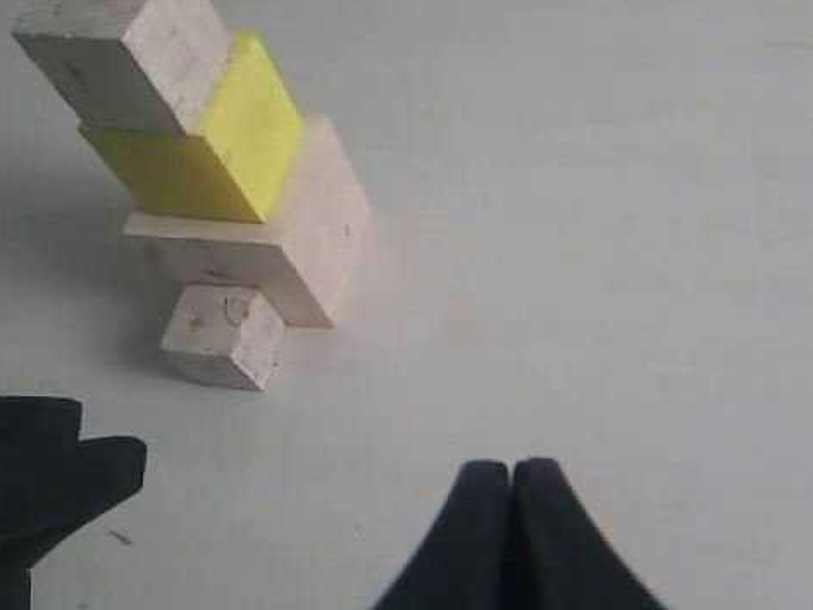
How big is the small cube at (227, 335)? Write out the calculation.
Actual size: about 5.3 cm
Opposite edges: (170, 318), (276, 351)
Size in pixels = sqrt((276 - 170)^2 + (351 - 318)^2) = 111 px
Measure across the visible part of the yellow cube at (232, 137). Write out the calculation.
Actual size: about 8.3 cm
Opposite edges: (134, 196), (292, 101)
Size in pixels = sqrt((292 - 134)^2 + (196 - 101)^2) = 184 px
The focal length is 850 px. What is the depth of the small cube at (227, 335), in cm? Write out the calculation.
Distance = focal length * actual size / size in pixels = 850 * 5.3 / 111 = 40.6 cm
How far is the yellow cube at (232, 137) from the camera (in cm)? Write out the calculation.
Distance = focal length * actual size / size in pixels = 850 * 8.3 / 184 = 38.3 cm
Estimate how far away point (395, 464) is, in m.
0.402
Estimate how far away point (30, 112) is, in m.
0.589
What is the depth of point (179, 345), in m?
0.416
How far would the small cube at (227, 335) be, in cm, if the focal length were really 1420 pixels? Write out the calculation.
Distance = focal length * actual size / size in pixels = 1420 * 5.3 / 111 = 67.8 cm
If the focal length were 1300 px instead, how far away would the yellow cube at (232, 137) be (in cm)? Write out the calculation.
Distance = focal length * actual size / size in pixels = 1300 * 8.3 / 184 = 58.6 cm
